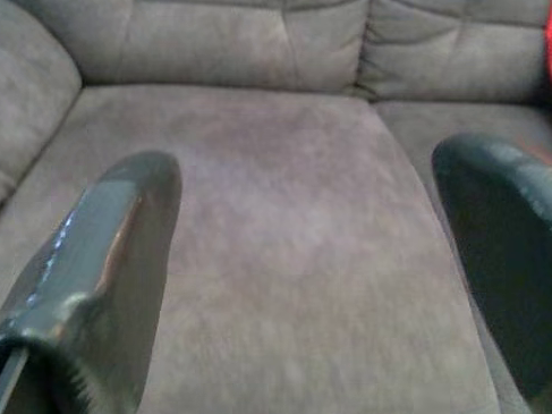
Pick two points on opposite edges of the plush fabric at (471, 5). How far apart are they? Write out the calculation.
Real span: about 27.0 cm
Edges: (372, 3), (548, 7)
Apparent span = sqrt((548 - 372)^2 + (7 - 3)^2) = 176 px
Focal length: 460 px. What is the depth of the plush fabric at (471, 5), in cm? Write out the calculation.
Distance = focal length * real span / apparent span = 460 * 27.0 / 176 = 70.6 cm
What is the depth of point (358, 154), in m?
0.576
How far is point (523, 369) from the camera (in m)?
0.071
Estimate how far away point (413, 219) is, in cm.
50.0
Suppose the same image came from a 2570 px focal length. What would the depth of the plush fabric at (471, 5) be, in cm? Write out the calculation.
Distance = focal length * real span / apparent span = 2570 * 27.0 / 176 = 394.3 cm
